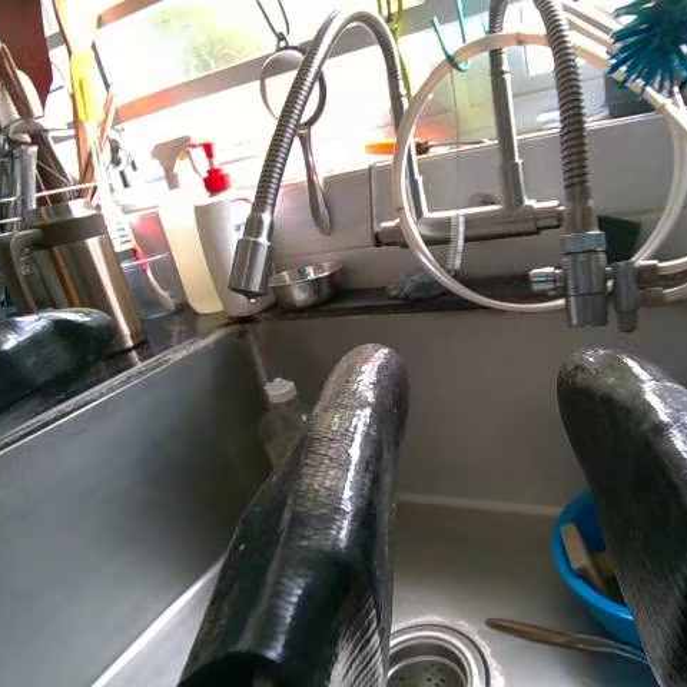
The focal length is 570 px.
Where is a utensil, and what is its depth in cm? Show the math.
Location: (302, 286)
Edges: (275, 296), (337, 277)
Span in pixels = √((337 - 275)² + (296 - 277)²) = 65 px
True span ≈ 7.2 cm
Distance from the camera = focal length × true span / span in pixels = 570 × 7.2 / 65 = 63.1 cm
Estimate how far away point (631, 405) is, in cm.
7.4
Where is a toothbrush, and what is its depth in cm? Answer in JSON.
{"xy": [671, 42], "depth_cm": 28.6}
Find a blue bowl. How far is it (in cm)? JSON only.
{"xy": [580, 514], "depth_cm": 49.2}
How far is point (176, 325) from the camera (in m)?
0.659
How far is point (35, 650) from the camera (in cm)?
42.9
